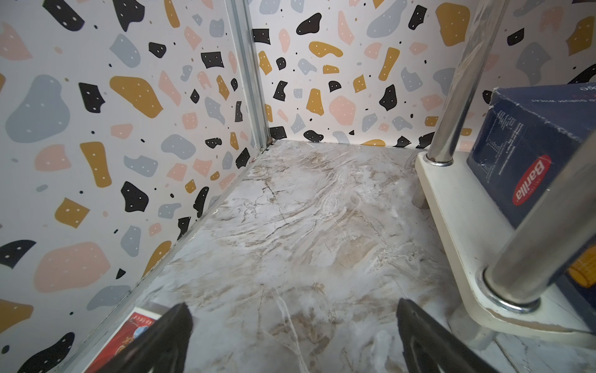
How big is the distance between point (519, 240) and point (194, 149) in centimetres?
39.7

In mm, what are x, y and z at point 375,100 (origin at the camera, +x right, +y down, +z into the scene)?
(164, -176, 424)

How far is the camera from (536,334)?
0.386ft

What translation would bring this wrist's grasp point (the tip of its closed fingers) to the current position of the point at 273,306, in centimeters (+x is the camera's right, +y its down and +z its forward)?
(-2.0, 5.3, 10.9)

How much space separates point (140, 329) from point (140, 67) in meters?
0.28

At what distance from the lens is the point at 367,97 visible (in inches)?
16.73

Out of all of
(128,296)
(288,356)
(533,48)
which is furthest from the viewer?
(533,48)

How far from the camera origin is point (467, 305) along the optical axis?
0.447ft

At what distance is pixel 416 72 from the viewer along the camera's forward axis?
377 millimetres

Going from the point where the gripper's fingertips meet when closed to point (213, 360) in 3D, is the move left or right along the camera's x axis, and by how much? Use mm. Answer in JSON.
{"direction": "left", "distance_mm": 68}

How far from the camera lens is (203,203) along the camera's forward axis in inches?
15.57

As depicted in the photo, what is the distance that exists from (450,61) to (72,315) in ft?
2.05

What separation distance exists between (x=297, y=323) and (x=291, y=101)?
0.42 m

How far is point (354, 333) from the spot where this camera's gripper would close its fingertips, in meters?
0.12

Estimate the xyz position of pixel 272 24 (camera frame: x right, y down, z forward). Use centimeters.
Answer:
(-4.2, -30.7, 40.6)

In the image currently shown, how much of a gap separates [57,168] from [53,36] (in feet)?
0.39

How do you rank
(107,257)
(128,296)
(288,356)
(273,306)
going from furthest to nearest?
(128,296)
(107,257)
(273,306)
(288,356)

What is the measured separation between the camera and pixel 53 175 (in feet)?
0.69

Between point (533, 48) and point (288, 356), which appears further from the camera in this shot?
point (533, 48)

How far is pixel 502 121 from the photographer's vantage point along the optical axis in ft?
0.60

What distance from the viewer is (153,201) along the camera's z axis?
30.5 centimetres

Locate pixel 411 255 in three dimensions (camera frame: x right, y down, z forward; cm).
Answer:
(12.9, 6.3, 23.0)

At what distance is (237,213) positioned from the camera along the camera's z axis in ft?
1.03

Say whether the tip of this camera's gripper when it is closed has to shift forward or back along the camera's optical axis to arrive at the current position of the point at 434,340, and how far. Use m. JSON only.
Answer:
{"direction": "back", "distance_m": 0.025}

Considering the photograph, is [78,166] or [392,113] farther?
[392,113]

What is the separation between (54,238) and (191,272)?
0.14 metres
